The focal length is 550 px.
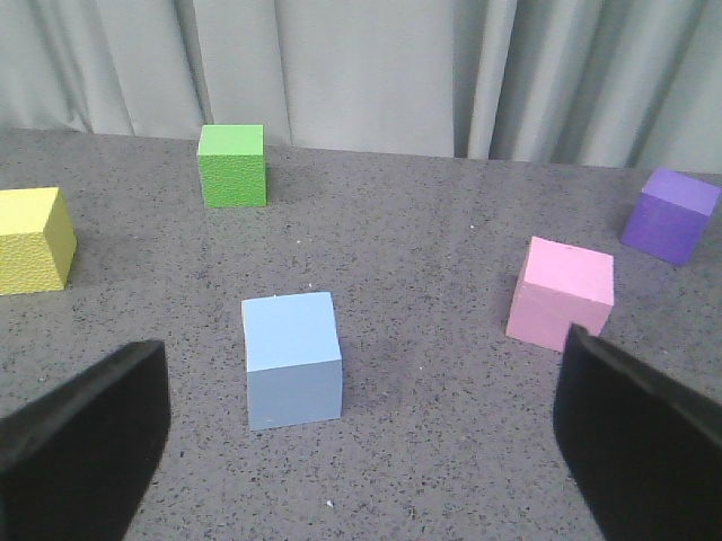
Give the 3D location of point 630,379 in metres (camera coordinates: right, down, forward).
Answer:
(0.038, 0.019, 0.080)

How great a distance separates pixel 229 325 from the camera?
0.432 metres

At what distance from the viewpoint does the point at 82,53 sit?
1.976ft

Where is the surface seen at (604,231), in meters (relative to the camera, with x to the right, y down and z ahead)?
(0.243, -0.014, 0.559)

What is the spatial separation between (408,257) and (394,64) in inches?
8.90

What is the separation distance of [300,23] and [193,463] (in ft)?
1.458

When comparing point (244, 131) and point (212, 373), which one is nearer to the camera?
point (212, 373)

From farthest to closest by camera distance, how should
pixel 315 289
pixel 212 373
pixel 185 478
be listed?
pixel 315 289
pixel 212 373
pixel 185 478

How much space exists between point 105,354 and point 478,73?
467 millimetres

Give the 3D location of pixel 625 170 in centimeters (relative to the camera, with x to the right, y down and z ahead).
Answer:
(31.1, -8.8, 65.8)

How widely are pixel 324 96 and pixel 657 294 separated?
0.396 m

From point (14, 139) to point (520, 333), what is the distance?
58.9 cm

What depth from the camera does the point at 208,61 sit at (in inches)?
23.05

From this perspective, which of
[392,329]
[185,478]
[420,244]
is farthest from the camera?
[420,244]

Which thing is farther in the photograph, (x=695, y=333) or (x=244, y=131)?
(x=244, y=131)

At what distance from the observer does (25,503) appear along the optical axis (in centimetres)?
6.0

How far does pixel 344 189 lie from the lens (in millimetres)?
593

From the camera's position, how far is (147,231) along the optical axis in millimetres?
517

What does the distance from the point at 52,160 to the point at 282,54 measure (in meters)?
0.274

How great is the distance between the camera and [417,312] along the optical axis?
0.455m

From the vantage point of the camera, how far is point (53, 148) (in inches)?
24.57

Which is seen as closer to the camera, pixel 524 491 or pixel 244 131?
pixel 524 491

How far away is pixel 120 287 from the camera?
0.457m
